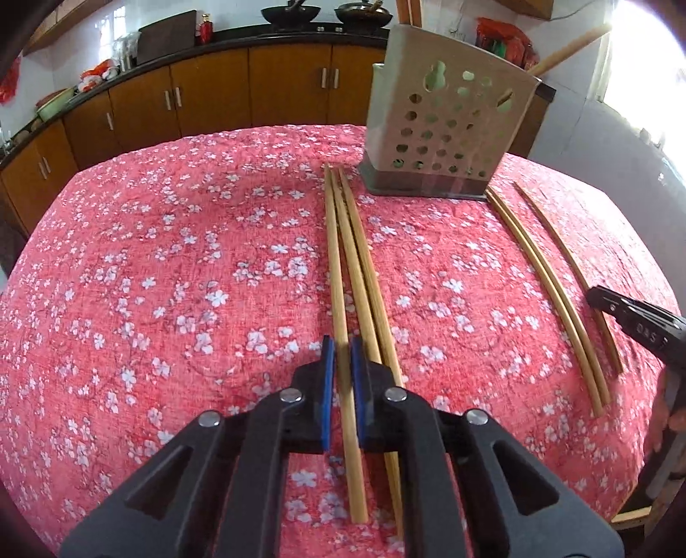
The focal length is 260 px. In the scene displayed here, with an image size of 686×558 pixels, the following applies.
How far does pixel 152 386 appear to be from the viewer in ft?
0.333

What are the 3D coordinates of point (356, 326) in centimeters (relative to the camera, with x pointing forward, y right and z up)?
(13.8, 0.7, -2.4)

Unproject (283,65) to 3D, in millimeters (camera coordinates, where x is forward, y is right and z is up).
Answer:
(862, -260, 952)

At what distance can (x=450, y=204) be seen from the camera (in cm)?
21.8

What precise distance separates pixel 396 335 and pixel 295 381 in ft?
0.221

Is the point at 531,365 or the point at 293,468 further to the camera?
the point at 531,365

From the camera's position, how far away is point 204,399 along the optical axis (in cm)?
10.4

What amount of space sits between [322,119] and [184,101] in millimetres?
701

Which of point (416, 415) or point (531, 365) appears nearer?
point (416, 415)

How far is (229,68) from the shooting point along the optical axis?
0.798 metres

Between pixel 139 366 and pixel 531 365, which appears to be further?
pixel 531 365

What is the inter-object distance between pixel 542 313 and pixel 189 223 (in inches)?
10.73

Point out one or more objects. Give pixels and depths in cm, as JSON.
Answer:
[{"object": "perforated holder", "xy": [446, 129], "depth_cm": 16.6}]

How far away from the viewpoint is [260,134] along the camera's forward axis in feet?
0.888

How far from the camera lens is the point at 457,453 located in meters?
0.062

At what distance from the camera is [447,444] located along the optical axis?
64mm

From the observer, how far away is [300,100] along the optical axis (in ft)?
3.363

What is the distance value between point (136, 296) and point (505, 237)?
0.287 m
